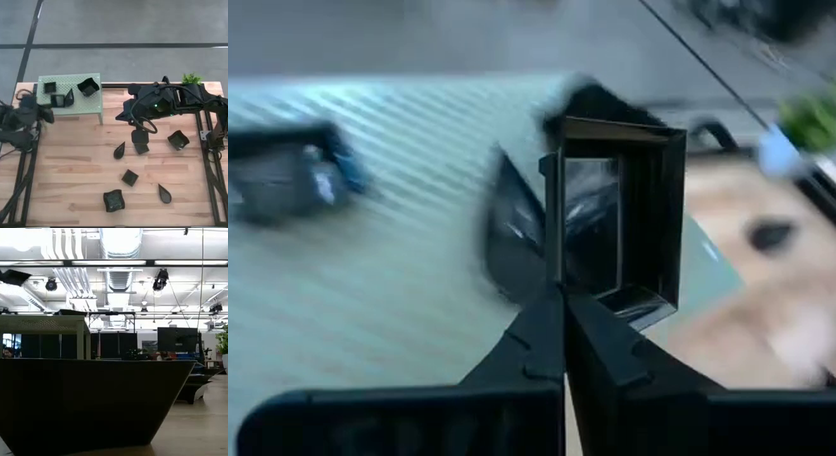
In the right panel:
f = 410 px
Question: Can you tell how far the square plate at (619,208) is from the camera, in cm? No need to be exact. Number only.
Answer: 14

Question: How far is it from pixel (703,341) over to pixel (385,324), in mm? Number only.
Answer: 362

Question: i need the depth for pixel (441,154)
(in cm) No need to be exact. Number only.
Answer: 26

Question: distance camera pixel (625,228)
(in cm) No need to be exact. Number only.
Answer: 14

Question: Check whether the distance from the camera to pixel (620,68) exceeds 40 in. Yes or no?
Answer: yes

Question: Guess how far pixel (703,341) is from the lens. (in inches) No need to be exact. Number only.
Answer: 17

